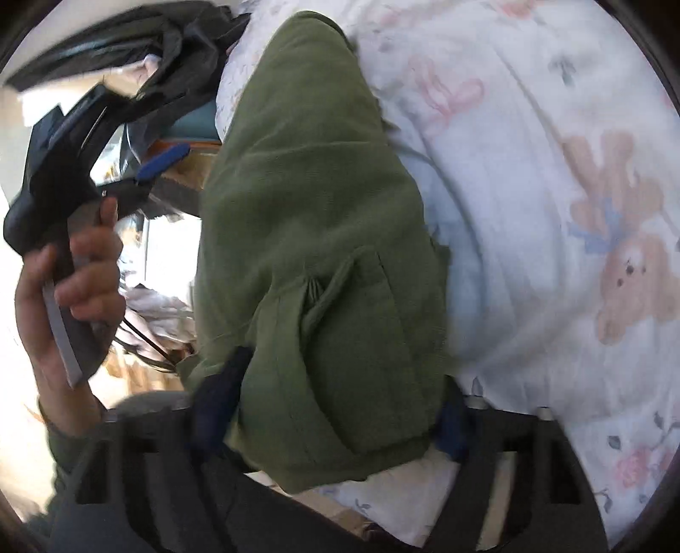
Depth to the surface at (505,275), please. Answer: It's roughly 95 mm from the lens.
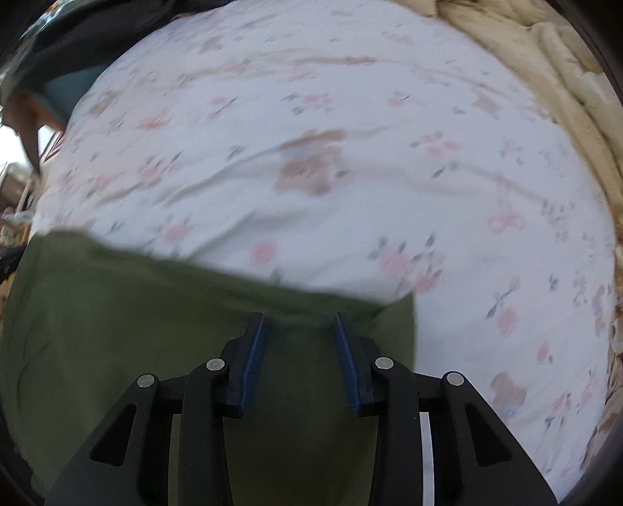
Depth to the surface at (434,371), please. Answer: It's roughly 122 mm from the lens.
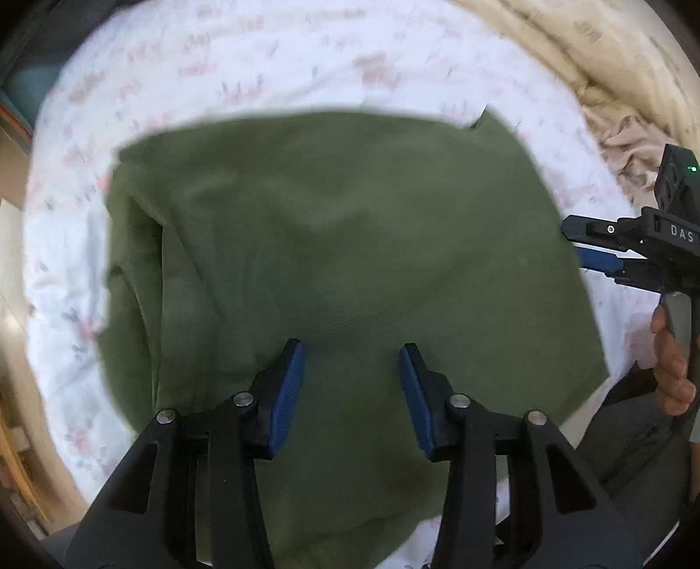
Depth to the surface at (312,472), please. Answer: It's roughly 101 mm from the lens.
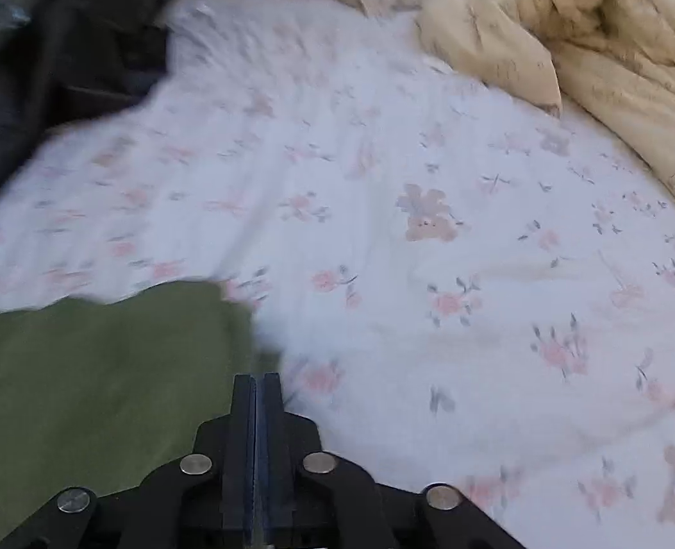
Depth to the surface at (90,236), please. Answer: It's roughly 339 mm from the lens.
